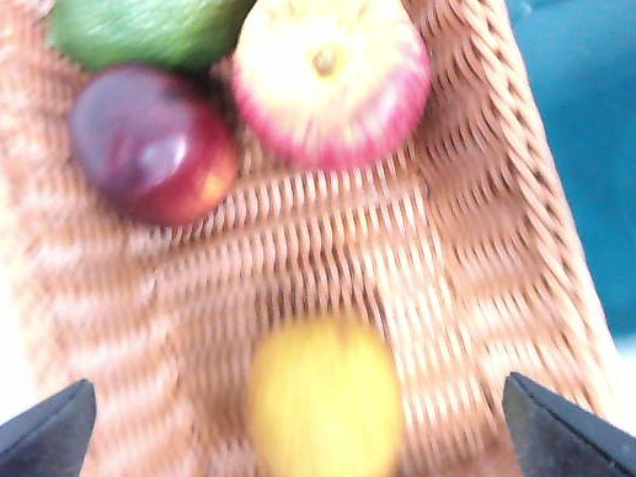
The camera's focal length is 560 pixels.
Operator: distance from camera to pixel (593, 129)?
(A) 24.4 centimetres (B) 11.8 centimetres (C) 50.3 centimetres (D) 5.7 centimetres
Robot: A
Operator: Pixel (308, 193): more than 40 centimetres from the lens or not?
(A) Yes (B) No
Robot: B
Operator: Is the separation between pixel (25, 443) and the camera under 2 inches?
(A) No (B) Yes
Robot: A
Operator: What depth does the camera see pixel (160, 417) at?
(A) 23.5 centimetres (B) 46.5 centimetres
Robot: A
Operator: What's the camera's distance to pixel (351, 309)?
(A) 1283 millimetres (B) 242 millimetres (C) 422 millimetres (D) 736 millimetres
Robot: B
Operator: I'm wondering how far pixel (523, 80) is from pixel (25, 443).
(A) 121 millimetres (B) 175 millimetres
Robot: B
